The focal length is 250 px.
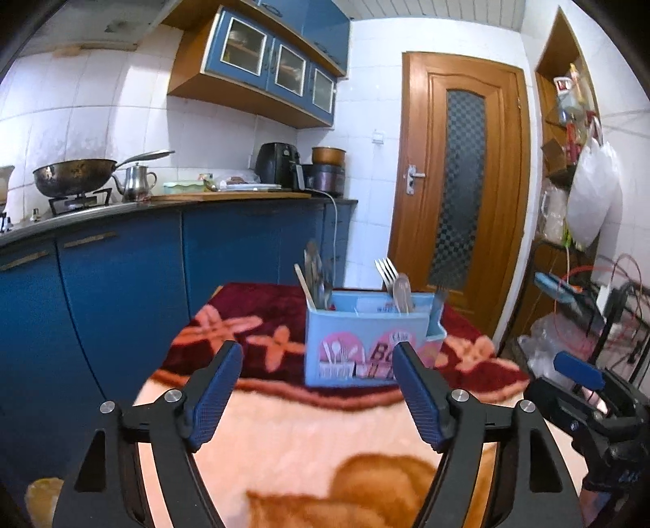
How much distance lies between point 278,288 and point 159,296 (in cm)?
36.4

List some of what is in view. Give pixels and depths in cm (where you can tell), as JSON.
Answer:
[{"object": "light blue utensil box", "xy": [367, 341], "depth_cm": 28.1}, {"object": "wooden door", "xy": [459, 182], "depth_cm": 123.9}, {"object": "fork", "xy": [386, 269], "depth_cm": 34.5}, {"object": "blanket-covered table", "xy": [308, 438], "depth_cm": 21.9}, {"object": "wok", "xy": [75, 176]}]

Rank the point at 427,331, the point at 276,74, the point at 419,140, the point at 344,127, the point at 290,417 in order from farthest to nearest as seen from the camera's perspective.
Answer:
the point at 344,127
the point at 419,140
the point at 276,74
the point at 427,331
the point at 290,417

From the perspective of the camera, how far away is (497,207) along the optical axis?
3.853ft

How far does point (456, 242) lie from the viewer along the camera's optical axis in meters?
1.347

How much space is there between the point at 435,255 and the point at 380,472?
143.9 centimetres

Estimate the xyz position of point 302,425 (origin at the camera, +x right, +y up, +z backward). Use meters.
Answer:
(-0.018, -0.157, -0.235)

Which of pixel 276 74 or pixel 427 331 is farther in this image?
pixel 276 74

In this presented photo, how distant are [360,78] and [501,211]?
1.287 meters

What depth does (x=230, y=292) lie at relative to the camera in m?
0.527

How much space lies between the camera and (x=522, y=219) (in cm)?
110.8

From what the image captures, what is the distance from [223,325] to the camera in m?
0.403

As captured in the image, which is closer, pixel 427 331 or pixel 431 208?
pixel 427 331

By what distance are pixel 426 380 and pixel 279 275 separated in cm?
105.4

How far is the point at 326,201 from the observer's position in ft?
4.279

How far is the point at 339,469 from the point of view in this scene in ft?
0.608

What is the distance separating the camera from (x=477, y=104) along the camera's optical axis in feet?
3.350

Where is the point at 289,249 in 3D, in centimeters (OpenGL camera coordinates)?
(-13.8, 13.1, -113.4)
